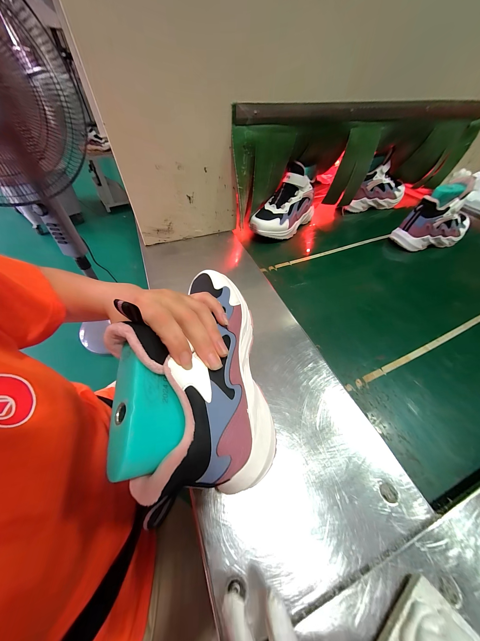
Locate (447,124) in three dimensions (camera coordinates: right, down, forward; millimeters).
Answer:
(583, -550, 601)

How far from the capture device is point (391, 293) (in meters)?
0.515

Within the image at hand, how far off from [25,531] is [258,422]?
191 millimetres

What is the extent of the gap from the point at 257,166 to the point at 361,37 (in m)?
0.227

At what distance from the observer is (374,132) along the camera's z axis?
0.506 meters

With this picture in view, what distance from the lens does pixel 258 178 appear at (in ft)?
1.641

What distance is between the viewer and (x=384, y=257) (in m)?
0.599

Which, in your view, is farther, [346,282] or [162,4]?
[346,282]

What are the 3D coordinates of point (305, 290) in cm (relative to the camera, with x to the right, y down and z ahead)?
(14.6, -6.6, 47.5)

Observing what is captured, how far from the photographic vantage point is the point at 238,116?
0.410m

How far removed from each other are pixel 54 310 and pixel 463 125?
1.082 metres

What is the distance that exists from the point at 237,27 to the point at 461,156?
0.870m

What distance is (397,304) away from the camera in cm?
49.3

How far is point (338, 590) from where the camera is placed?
19.2cm

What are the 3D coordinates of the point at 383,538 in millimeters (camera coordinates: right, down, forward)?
(143, 217, 214)

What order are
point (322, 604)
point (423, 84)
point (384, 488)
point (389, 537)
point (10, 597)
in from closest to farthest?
point (10, 597), point (322, 604), point (389, 537), point (384, 488), point (423, 84)

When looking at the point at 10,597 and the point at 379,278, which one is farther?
the point at 379,278

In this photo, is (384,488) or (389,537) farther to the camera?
(384,488)

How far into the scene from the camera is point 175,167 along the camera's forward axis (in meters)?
0.428

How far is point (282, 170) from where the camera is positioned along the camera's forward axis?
0.536m

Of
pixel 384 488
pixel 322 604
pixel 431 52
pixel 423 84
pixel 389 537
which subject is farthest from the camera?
pixel 423 84

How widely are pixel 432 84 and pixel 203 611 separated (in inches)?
41.84

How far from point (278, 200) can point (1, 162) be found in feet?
2.457
